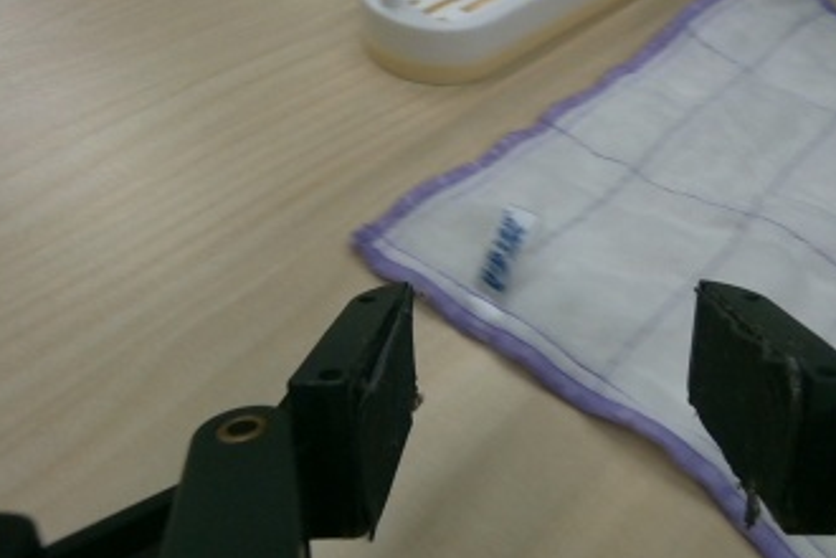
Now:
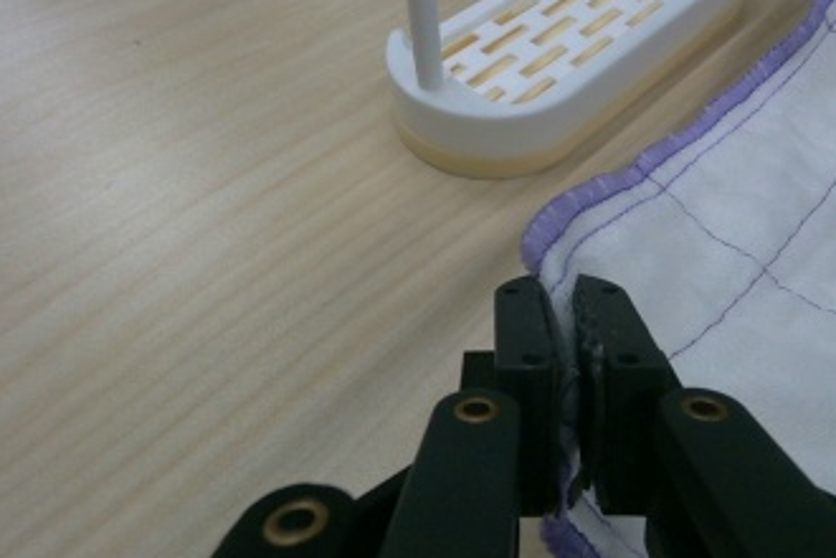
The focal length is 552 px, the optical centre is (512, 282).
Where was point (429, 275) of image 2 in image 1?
[380, 143]
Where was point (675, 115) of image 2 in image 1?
[580, 53]
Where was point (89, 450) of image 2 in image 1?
[115, 235]
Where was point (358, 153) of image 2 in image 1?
[330, 58]
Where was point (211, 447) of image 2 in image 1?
[208, 239]
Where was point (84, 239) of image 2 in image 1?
[106, 100]
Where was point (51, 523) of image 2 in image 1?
[89, 277]
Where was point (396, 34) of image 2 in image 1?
out of view
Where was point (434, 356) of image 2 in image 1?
[379, 193]
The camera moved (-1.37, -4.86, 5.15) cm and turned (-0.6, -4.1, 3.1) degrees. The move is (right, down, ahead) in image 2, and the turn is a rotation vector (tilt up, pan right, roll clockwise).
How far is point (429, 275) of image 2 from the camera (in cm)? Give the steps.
Match in image 1: (380, 143)
Lens distortion: small
Without the rotation = (380, 143) rotated by (0.6, 4.1, -3.1) degrees = (413, 145)
Shift in y = 145 - 275 = -130 px
Pixels from centre = 145 - 282 = -137 px
Depth = (focal length · move down - pixels from centre · move ahead) / shift = (552 · (-4.86) - (-137) · 5.15) / (-130) = (-2682.72 - (-705.55)) / (-130) = -1977.17 / (-130) = 15.2 cm
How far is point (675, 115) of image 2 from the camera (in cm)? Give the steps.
Match in image 1: (580, 53)
Lens distortion: small
Without the rotation = (580, 53) rotated by (0.6, 4.1, -3.1) degrees = (608, 39)
Shift in y = 39 - 115 = -76 px
Pixels from centre = 39 - 282 = -243 px
Depth = (focal length · move down - pixels from centre · move ahead) / shift = (552 · (-4.86) - (-243) · 5.15) / (-76) = (-2682.72 - (-1251.45)) / (-76) = -1431.27 / (-76) = 18.8 cm
